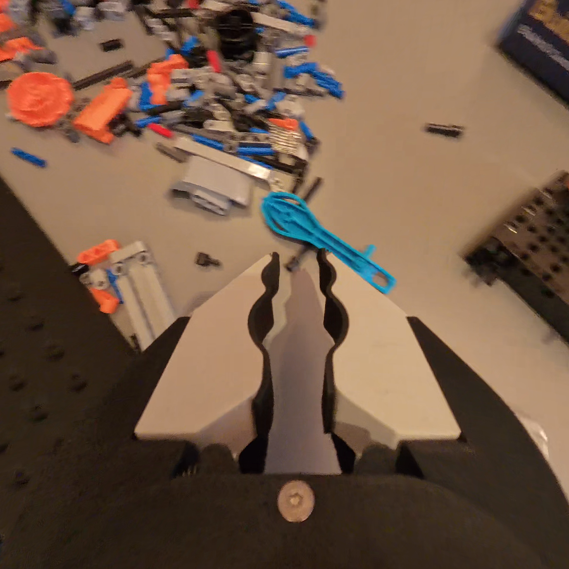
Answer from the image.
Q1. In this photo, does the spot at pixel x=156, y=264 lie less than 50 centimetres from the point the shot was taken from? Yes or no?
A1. Yes.

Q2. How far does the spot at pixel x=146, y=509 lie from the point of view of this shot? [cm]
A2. 4.9

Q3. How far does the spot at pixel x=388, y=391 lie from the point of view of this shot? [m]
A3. 0.071

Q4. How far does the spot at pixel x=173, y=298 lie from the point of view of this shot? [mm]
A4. 202

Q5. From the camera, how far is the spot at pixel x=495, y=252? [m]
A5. 0.177

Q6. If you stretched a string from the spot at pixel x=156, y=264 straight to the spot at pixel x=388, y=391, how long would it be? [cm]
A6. 17.7

